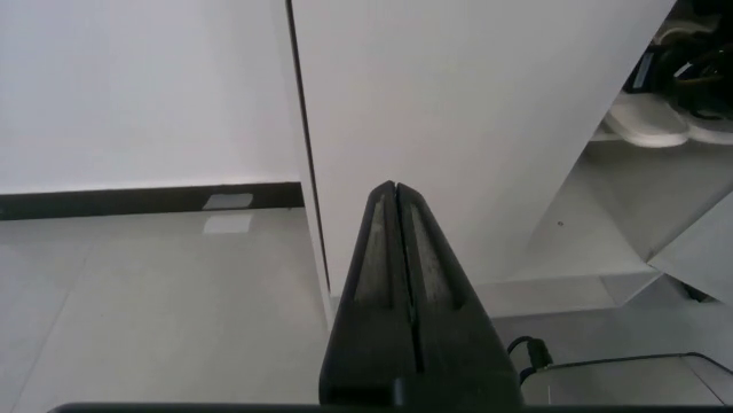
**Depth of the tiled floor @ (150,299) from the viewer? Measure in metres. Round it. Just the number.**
0.57

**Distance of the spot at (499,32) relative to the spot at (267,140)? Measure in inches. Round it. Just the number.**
17

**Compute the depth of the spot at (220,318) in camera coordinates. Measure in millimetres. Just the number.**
557

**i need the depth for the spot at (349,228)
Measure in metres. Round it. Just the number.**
0.38

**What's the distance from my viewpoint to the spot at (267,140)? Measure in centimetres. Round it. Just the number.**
59

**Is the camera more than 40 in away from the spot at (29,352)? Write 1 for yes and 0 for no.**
0

